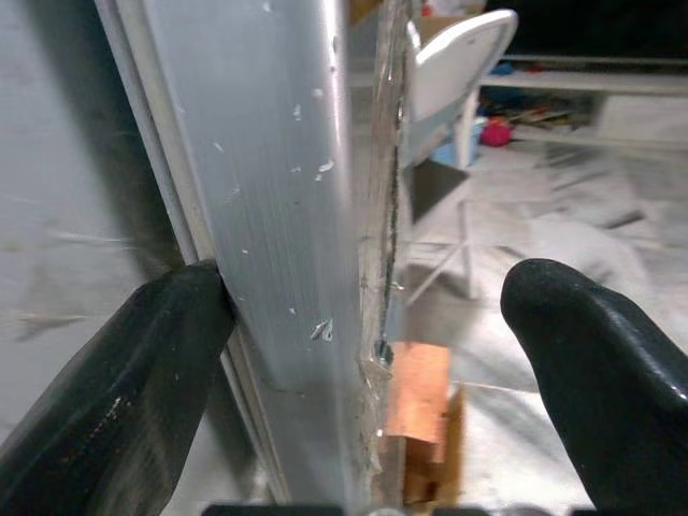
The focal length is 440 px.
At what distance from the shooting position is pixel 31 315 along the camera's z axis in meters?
0.094

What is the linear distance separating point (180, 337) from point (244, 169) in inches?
1.17

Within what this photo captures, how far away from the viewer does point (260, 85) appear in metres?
0.066

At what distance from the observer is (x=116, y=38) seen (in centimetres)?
6.9

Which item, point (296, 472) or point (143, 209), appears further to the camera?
point (296, 472)

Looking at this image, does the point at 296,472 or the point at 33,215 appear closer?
the point at 33,215

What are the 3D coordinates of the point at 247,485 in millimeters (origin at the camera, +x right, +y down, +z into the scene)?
(-36, 82, 157)

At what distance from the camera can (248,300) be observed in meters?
0.091

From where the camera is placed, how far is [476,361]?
1036 millimetres

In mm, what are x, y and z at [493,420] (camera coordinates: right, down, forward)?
(310, 347, 926)

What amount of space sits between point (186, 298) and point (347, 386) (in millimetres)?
49

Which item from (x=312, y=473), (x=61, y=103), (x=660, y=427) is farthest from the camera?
(x=312, y=473)

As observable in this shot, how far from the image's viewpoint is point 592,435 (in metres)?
0.072

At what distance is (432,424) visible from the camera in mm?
741

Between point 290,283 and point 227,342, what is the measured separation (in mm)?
28

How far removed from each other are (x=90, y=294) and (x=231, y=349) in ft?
0.109

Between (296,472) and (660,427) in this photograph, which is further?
(296,472)

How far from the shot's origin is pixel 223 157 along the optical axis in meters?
0.073

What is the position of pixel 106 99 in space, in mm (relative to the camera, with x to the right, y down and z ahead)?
(-44, -29, 79)

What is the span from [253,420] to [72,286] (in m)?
0.062

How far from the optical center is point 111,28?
6.9 cm

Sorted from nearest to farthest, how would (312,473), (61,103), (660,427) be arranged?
1. (660,427)
2. (61,103)
3. (312,473)

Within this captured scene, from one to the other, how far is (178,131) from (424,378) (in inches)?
31.21
